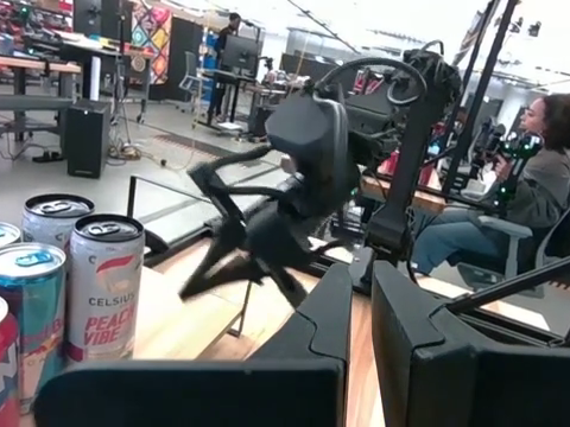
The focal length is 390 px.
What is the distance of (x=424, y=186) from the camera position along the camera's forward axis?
5.950ft

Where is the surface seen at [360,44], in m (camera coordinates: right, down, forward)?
(0.990, -2.210, 4.961)

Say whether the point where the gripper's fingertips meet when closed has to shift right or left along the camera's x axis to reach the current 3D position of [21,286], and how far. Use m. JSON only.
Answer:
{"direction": "left", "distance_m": 0.209}

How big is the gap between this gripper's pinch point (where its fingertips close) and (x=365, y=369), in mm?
482

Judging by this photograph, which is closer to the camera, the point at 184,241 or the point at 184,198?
the point at 184,241

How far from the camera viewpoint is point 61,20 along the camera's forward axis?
4059 mm

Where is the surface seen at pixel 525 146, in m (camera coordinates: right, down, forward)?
(1.059, -0.296, 1.604)

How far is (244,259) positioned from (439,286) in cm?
58.4

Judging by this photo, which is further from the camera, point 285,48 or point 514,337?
point 285,48

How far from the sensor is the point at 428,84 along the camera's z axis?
555 millimetres

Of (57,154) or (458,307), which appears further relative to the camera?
(57,154)

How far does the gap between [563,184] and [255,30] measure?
4.558 metres

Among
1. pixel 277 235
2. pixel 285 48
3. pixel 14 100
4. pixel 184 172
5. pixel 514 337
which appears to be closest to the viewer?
pixel 277 235

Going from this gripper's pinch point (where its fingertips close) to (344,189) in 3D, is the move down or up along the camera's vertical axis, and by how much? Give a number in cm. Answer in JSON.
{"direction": "up", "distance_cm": 4.5}

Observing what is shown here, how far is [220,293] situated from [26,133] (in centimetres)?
395.1

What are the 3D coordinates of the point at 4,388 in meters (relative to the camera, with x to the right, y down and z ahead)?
(-0.188, 0.118, 0.271)

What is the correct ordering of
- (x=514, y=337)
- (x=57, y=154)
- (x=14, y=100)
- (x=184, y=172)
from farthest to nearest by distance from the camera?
(x=184, y=172) → (x=57, y=154) → (x=14, y=100) → (x=514, y=337)

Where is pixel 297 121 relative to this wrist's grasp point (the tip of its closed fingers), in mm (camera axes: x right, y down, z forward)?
(-8, -99, 222)

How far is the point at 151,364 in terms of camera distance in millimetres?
36

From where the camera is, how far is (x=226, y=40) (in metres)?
5.358

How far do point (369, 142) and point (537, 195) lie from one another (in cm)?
181.6

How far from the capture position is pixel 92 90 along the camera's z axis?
396.0 centimetres

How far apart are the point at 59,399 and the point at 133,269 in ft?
1.159

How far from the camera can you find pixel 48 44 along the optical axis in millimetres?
3565

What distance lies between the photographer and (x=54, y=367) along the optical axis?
34.4cm

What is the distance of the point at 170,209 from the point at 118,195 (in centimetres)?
45.3

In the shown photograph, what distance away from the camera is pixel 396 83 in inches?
18.64
